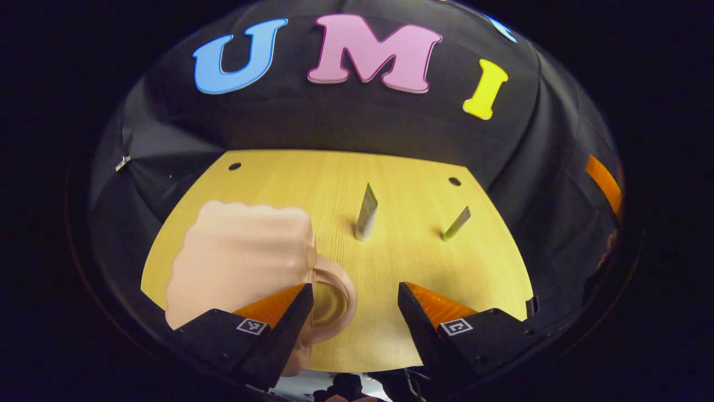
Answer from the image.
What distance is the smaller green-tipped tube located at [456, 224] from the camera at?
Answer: 370 millimeters
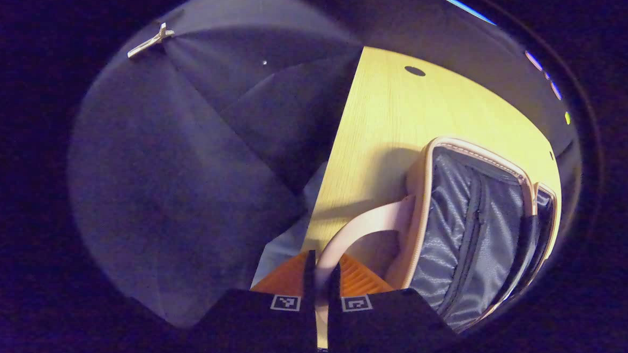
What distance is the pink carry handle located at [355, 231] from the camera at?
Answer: 118 millimeters
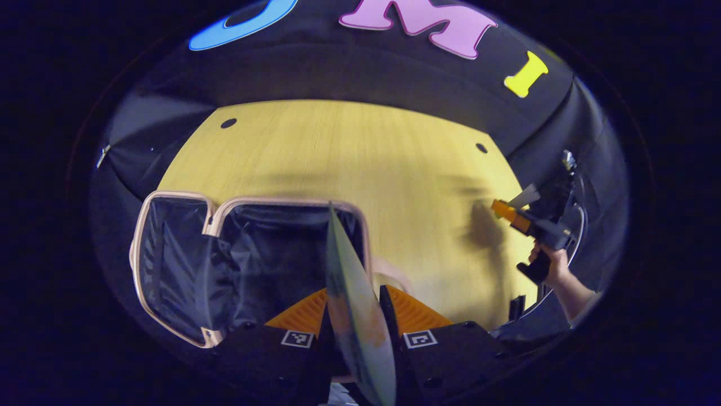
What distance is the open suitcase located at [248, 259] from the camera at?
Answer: 231 millimeters
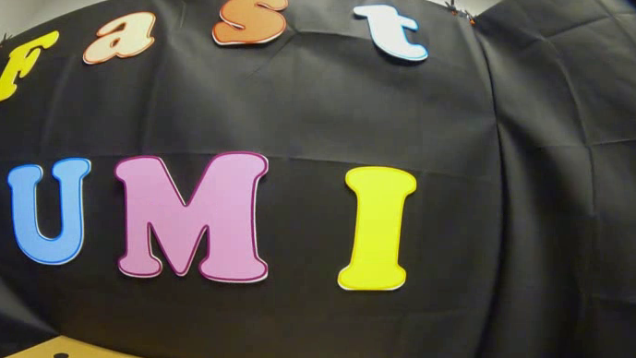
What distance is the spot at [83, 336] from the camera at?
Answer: 549 millimeters
